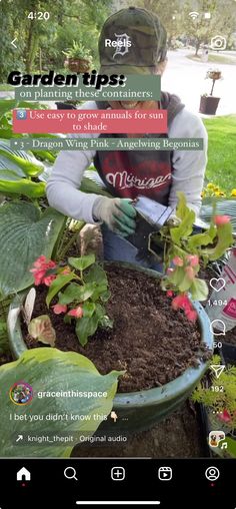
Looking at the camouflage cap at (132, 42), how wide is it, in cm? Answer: 18.3 cm.
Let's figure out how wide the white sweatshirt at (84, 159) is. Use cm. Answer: 49.7 cm.
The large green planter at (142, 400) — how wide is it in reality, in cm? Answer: 52.7 cm.
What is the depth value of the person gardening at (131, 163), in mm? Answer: 2243 mm.
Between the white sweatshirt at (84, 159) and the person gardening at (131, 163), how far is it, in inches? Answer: 5.6 in.
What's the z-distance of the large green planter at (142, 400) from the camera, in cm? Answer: 208.7 cm.
